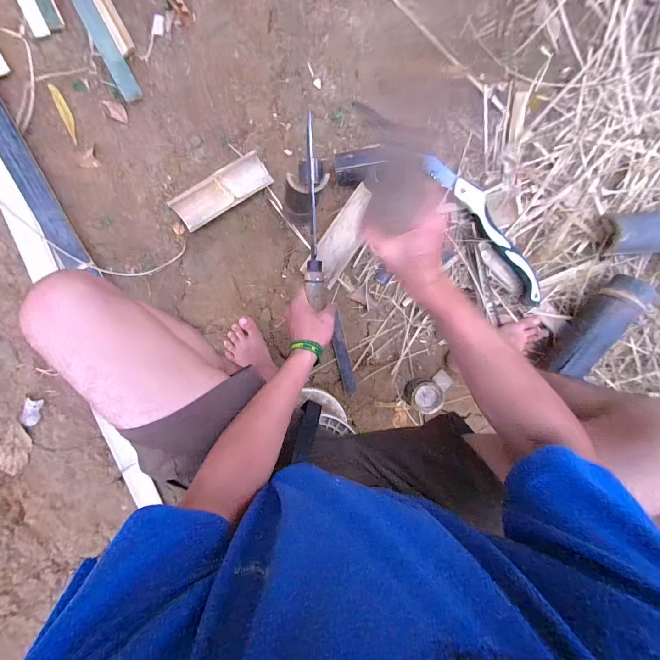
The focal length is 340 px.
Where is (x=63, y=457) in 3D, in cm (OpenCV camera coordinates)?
(-61.3, 29.4, 78.3)

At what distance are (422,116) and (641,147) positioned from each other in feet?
1.652

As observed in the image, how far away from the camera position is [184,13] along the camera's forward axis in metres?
0.683

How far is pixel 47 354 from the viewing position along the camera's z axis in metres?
0.386

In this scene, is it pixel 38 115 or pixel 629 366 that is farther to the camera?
pixel 629 366

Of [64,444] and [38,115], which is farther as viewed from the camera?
[64,444]

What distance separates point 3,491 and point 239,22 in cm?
114.0

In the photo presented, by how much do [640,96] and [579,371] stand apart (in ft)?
2.064

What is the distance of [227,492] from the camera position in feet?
1.281

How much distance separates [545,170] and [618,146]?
17.4cm

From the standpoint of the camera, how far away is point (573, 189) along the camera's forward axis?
76.1 cm

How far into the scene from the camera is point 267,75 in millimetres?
718

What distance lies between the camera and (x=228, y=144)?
2.383ft

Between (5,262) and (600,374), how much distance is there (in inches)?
54.90

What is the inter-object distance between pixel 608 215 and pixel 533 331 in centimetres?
30.4

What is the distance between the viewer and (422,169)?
0.778 meters

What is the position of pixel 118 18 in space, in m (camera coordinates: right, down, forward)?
(-0.419, -0.617, 0.674)

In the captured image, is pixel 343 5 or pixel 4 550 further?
pixel 4 550

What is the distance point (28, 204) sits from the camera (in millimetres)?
682

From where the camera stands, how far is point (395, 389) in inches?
32.93

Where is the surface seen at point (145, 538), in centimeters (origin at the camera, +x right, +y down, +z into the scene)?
(-15.8, 17.8, 29.1)
